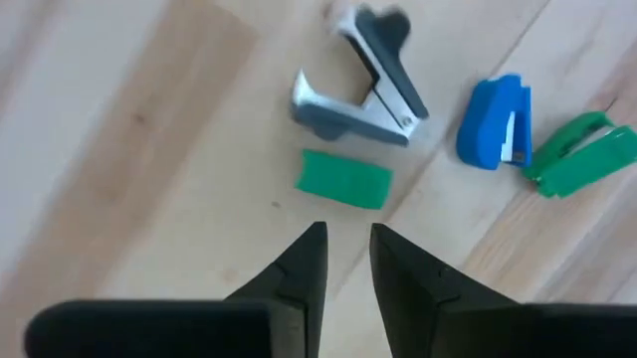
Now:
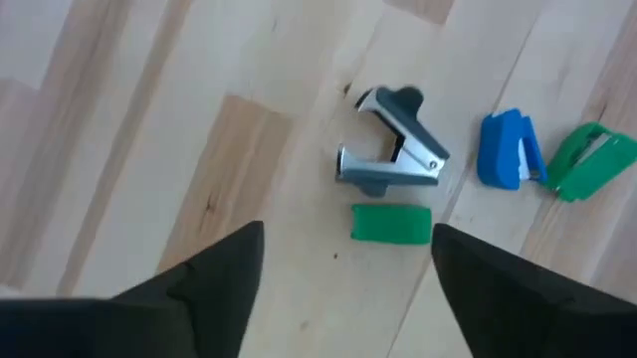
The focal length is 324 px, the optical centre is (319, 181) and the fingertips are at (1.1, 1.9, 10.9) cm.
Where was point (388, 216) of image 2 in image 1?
[342, 170]
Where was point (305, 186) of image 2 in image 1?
[255, 116]
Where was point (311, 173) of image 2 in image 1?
[264, 102]
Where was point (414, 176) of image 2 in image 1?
[380, 129]
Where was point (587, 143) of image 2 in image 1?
[585, 134]
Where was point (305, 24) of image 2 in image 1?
out of view
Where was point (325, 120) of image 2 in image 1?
[297, 43]
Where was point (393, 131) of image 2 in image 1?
[367, 69]
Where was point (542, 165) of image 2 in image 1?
[529, 149]
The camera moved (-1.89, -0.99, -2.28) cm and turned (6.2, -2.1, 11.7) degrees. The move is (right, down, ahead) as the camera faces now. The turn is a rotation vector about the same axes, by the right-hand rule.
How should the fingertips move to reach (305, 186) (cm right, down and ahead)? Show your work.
In image 1: (255, 116)
Lens distortion: small
Corrected for the turn = (255, 116) rotated by (-6.2, 2.1, -11.7) degrees = (260, 165)
Parallax in x = 260 - 305 = -45 px
Pixels from centre = 260 - 319 = -59 px
Depth = (focal length * move right - pixels from centre * move ahead) / parallax = (324 * (-1.89) - (-59) * (-2.28)) / (-45) = (-612.36 - 134.52) / (-45) = -746.88 / (-45) = 16.6 cm
Right of the camera = (x - centre x) * depth / focal length = (305 - 319) * 16.6 / 324 = -0.7 cm
Down from the camera = (y - centre y) * depth / focal length = (186 - 181) * 16.6 / 324 = 0.3 cm
Offset = (right, down, depth) - fingertips = (-0.7, 0.3, 16.6) - (1.1, 1.9, 10.9) = (-1.8, -1.6, 5.7) cm
Between the fingers? no
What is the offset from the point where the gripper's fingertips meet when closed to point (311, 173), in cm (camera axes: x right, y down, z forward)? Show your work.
In image 1: (264, 102)
Lens distortion: small
Corrected for the turn = (264, 102) rotated by (-6.2, 2.1, -11.7) degrees = (266, 150)
Parallax in x = 266 - 311 = -45 px
Pixels from centre = 266 - 319 = -53 px
Depth = (focal length * move right - pixels from centre * move ahead) / parallax = (324 * (-1.89) - (-53) * (-2.28)) / (-45) = (-612.36 - 120.84) / (-45) = -733.2 / (-45) = 16.3 cm
Right of the camera = (x - centre x) * depth / focal length = (311 - 319) * 16.3 / 324 = -0.4 cm
Down from the camera = (y - centre y) * depth / focal length = (173 - 181) * 16.3 / 324 = -0.4 cm
Offset = (right, down, depth) - fingertips = (-0.4, -0.4, 16.3) - (1.1, 1.9, 10.9) = (-1.5, -2.3, 5.4) cm
Between the fingers? no
